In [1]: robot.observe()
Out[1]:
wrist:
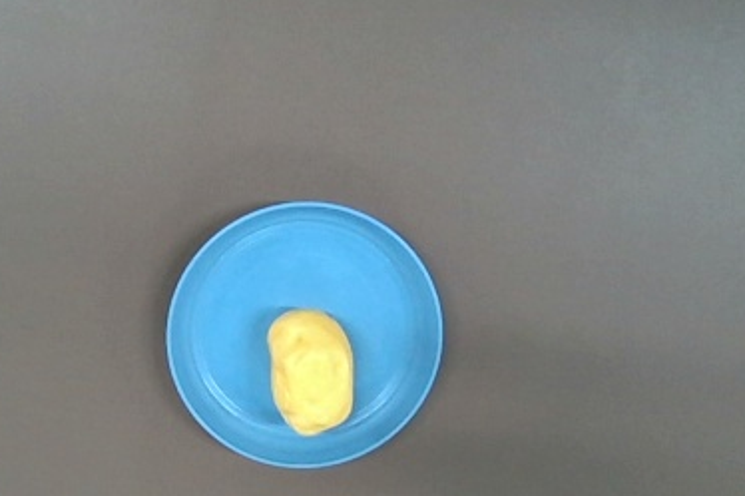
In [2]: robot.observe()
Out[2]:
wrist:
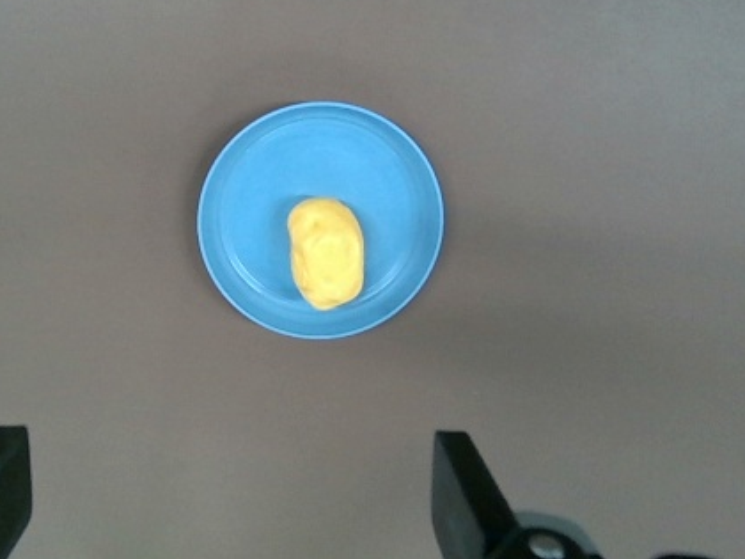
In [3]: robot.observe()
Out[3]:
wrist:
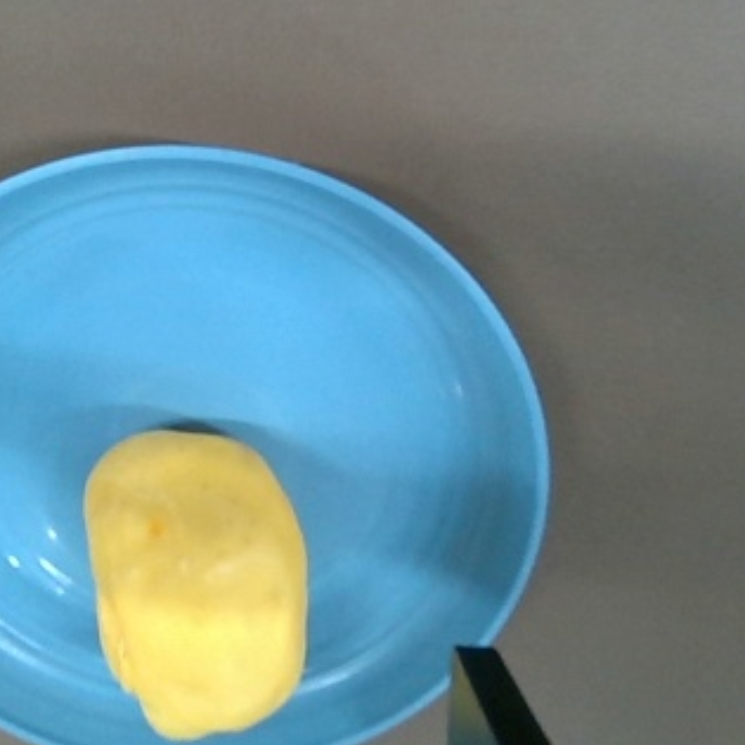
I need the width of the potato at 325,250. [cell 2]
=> 57 millimeters
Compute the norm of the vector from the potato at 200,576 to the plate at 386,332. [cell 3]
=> 80 millimeters
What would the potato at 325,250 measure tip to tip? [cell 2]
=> 89 millimeters
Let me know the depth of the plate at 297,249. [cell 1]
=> 553 millimeters
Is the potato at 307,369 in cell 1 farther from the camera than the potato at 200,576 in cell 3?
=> yes
